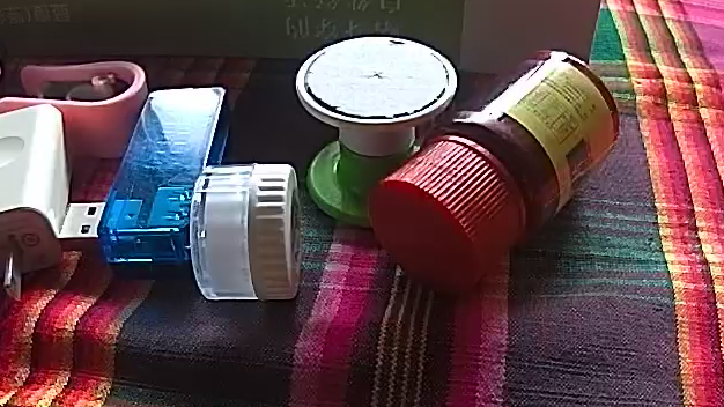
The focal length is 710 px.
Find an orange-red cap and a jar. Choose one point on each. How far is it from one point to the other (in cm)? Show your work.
Orange-red cap: at (451, 212), depth ≈ 12.8 cm
Jar: at (503, 165), depth ≈ 13.6 cm
Gap in the image plane ≈ 1.5 cm
Depth gap = 13.6 - 12.8 = 0.8 cm
Total distance = √(gap in the image plane² + depth gap²) = √(1.5² + 0.8²) = 1.7 cm
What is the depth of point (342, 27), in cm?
19.7
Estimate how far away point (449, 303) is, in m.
0.146
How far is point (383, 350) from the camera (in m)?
0.136
